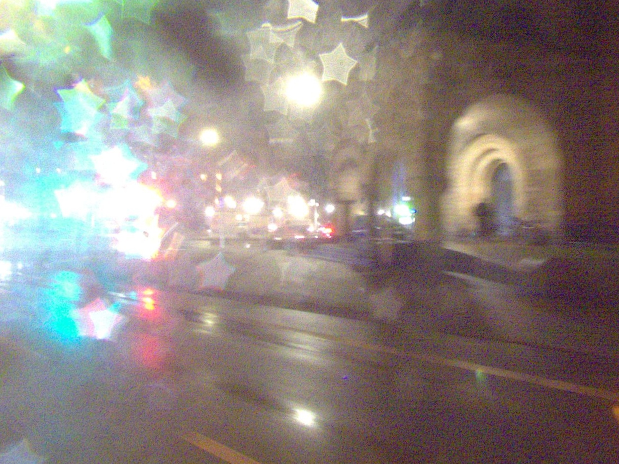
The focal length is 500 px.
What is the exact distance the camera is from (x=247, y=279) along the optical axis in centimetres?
1238

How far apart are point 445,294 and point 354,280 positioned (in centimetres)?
272

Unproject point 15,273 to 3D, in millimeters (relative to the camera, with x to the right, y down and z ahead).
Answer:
(-8853, 1199, 15365)

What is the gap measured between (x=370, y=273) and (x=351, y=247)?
15.3 feet

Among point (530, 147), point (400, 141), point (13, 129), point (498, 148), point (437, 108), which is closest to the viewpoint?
point (437, 108)

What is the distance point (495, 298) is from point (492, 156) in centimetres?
1248

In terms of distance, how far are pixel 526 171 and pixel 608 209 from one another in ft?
9.44

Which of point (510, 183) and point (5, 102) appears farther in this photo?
point (5, 102)

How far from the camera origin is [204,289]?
1126cm

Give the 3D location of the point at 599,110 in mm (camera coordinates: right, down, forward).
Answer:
(9782, -3979, 16596)

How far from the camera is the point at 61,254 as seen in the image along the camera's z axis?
2571cm

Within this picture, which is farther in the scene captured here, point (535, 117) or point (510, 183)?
point (510, 183)

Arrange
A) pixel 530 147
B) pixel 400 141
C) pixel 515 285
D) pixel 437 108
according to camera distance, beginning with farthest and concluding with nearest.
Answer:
pixel 530 147, pixel 400 141, pixel 437 108, pixel 515 285

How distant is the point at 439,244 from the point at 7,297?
10351 mm

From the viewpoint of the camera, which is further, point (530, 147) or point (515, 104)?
point (530, 147)

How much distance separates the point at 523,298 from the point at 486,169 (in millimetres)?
12807

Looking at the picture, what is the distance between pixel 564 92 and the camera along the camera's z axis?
53.2 feet

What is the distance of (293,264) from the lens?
15309mm

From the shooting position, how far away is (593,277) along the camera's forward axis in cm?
831

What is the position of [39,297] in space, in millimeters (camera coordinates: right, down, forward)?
(-5301, 1254, 10039)

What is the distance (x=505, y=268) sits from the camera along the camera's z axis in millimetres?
10993

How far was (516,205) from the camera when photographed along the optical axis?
1957cm

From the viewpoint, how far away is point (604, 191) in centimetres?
1665
